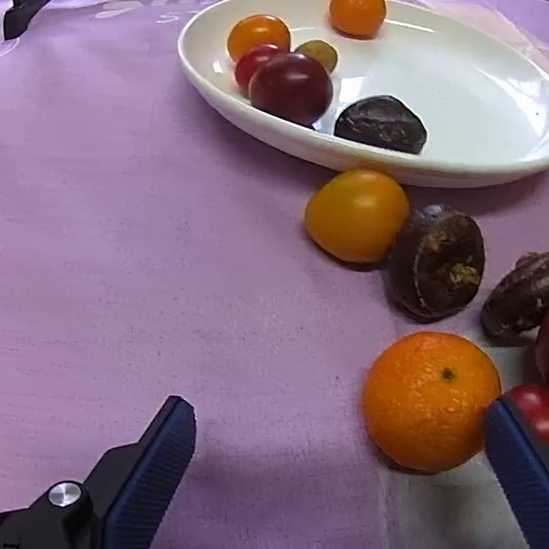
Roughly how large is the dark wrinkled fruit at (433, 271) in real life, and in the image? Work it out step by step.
Real size ~ 4.2 cm
Edge pixels: (417, 319), (454, 210)
Size in the image = sqrt((454 - 417)**2 + (319 - 210)**2) = 115 px
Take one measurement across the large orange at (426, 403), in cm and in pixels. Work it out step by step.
Real size ~ 4.2 cm
Edge pixels: (404, 467), (451, 334)
Size in the image = sqrt((451 - 404)**2 + (467 - 334)**2) = 141 px
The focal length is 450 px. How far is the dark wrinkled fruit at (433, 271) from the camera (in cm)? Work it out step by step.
Depth = focal length * real size / size in the image = 450 * 4.2 / 115 = 16.4 cm
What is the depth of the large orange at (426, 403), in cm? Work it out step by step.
Depth = focal length * real size / size in the image = 450 * 4.2 / 141 = 13.4 cm
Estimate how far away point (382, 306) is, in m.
0.175
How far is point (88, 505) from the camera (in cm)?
6.9
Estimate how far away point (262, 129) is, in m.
0.182
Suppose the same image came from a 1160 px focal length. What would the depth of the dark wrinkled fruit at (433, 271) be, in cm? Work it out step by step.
Depth = focal length * real size / size in the image = 1160 * 4.2 / 115 = 42.4 cm
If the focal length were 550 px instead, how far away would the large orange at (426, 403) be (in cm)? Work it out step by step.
Depth = focal length * real size / size in the image = 550 * 4.2 / 141 = 16.4 cm
